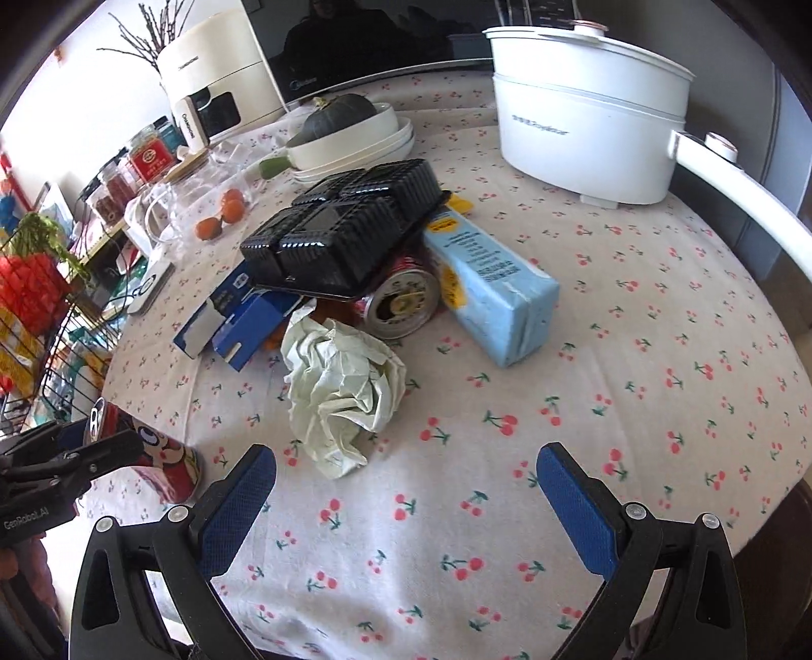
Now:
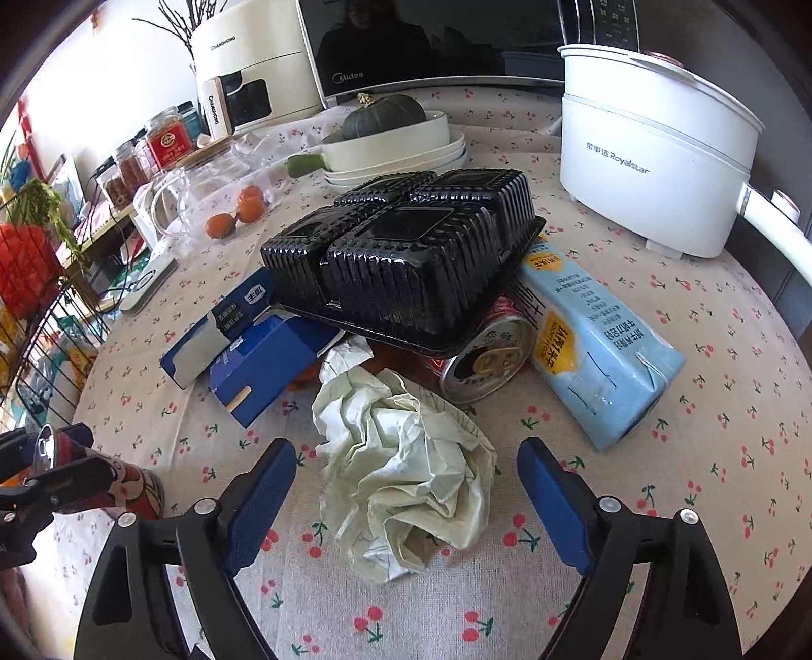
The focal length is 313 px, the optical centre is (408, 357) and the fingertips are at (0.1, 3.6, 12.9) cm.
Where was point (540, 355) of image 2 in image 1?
[446, 296]
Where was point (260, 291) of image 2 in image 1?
[244, 277]
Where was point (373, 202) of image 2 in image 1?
[314, 202]
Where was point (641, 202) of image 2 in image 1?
[566, 161]
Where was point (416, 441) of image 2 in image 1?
[334, 356]
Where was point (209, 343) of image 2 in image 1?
[210, 321]
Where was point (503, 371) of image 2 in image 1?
[418, 312]
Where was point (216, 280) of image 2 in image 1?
[210, 275]
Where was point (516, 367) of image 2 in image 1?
[430, 308]
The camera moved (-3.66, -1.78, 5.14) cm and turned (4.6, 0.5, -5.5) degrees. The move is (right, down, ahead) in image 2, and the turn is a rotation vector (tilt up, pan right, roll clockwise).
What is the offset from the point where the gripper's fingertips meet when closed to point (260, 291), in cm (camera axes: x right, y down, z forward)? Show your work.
Same point in image 1: (244, 277)
Lens distortion: too large to triangulate
Depth: about 17.2 cm
Right of the camera: about -8.9 cm
Down from the camera: about -4.0 cm
From the fingertips = (right, down, depth) - fingertips = (-8.9, -4.0, 17.2) - (0.1, 3.6, 12.9) = (-9.0, -7.6, 4.3) cm
Is that point where the fingertips would close? no
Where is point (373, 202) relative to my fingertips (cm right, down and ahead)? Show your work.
Same point in image 1: (314, 202)
Lens distortion: too large to triangulate
Depth: about 13.5 cm
Right of the camera: about -1.6 cm
Down from the camera: about -7.3 cm
From the fingertips = (right, down, depth) - fingertips = (-1.6, -7.3, 13.5) - (0.1, 3.6, 12.9) = (-1.7, -10.9, 0.6) cm
Is that point where the fingertips would close? no
